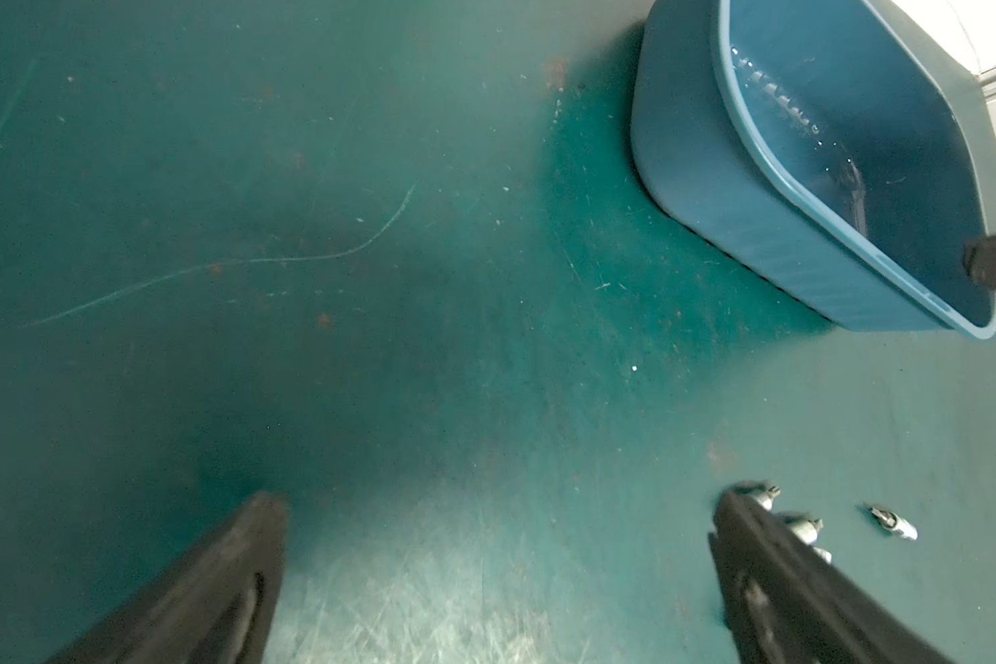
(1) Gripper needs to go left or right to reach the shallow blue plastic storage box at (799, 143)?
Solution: Easy: right.
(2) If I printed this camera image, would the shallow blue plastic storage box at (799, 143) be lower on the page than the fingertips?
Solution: No.
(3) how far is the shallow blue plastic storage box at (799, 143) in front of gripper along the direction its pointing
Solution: That'd be 24.0 centimetres.
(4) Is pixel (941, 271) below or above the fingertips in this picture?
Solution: Pixel (941, 271) appears above the fingertips in the picture.
